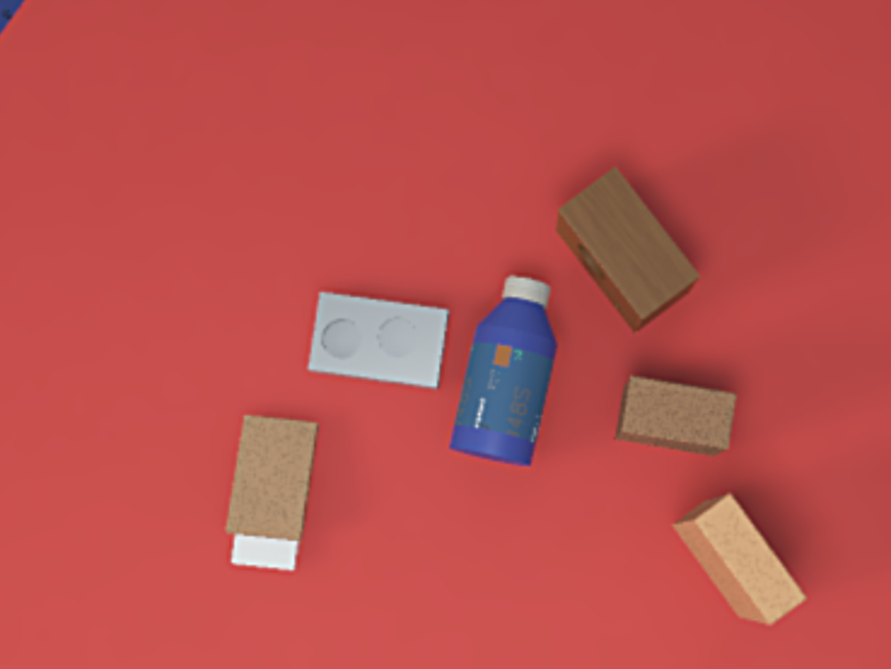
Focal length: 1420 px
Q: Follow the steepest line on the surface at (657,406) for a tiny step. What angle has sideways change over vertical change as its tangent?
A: 90°
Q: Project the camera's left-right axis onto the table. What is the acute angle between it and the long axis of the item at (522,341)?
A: 77°
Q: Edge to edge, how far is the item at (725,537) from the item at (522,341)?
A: 10.2 cm
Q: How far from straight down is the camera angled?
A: 9°
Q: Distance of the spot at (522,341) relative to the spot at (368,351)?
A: 11.0 cm
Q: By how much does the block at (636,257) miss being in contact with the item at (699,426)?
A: 3.8 cm
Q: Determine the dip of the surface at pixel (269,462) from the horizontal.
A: 10°
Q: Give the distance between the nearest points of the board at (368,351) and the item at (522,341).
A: 1.9 cm
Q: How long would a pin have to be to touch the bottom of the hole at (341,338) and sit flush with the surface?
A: 0.8 cm
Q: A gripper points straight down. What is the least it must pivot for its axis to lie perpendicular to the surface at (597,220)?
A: 0°
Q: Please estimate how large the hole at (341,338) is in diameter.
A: 2.7 cm
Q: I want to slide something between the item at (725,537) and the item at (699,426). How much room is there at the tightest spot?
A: 3.1 cm
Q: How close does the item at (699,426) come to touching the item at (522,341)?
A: 4.9 cm
